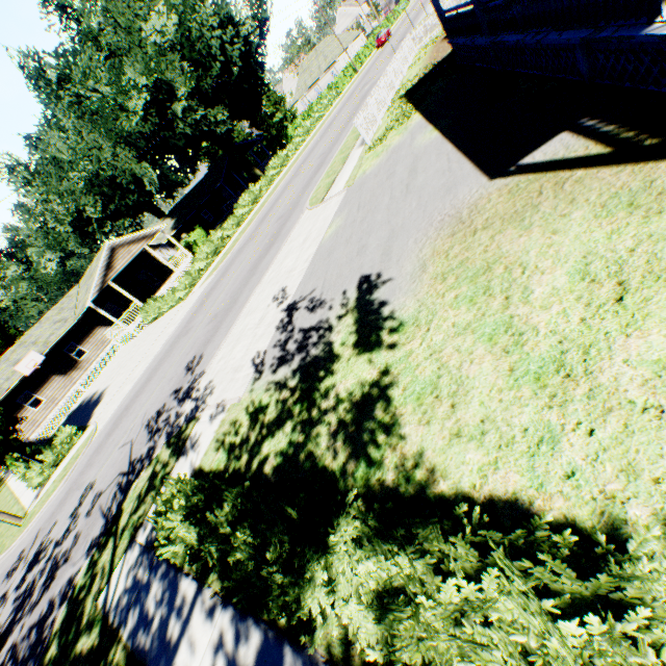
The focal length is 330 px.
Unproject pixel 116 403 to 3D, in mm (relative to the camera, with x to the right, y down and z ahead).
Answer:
(-11759, 3807, 18047)

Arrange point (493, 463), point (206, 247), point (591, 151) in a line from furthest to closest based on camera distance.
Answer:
point (206, 247) > point (591, 151) > point (493, 463)

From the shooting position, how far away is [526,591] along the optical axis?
7.55ft

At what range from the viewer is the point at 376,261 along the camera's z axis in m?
8.11

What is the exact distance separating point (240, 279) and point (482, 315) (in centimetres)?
1387

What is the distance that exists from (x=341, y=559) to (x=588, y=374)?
10.4 feet

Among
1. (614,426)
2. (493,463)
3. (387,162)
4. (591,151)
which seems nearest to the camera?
(614,426)

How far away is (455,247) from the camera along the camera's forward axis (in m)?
6.31

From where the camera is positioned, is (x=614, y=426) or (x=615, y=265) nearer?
(x=614, y=426)

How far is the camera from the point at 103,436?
15375 millimetres

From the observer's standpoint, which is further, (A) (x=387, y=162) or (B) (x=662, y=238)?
(A) (x=387, y=162)

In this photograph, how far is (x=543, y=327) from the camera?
4.06m

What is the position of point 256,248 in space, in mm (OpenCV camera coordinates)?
(-4360, -4835, 18984)

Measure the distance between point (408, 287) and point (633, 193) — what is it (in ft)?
11.2

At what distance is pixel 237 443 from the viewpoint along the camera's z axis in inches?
281

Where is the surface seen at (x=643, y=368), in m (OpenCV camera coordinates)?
(2.91, 0.34, 3.12)

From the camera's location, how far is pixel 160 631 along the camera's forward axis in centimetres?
504

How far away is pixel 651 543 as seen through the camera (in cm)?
242

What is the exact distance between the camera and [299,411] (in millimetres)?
6363

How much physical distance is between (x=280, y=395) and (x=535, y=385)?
16.1 ft

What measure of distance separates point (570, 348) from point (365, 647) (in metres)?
3.59

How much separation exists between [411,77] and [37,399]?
4449 cm

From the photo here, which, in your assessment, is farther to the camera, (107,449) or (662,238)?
(107,449)
